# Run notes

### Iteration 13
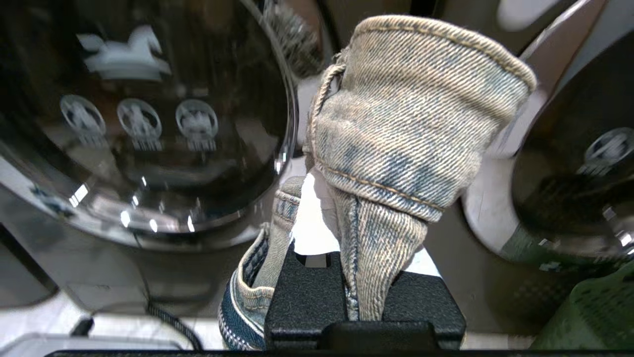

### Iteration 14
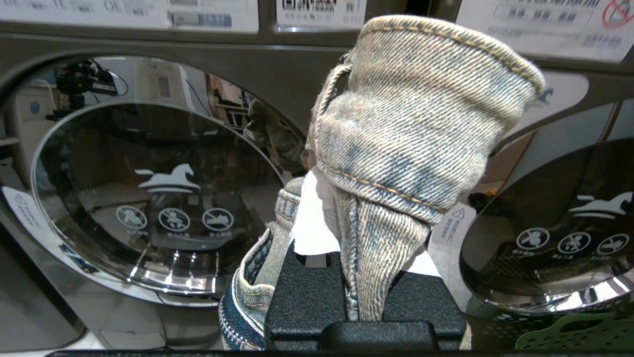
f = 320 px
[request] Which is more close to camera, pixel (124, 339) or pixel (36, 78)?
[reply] Pixel (36, 78)
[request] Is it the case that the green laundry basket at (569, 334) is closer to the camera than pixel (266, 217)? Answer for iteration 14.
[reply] No
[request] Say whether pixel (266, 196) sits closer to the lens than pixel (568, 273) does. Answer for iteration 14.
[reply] Yes
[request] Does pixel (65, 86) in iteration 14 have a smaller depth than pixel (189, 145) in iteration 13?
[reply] Yes
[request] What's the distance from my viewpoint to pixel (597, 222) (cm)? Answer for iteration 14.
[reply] 54.1cm
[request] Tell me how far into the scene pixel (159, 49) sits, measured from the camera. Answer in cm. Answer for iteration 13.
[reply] 42.7cm
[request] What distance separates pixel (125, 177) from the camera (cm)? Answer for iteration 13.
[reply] 53.8cm
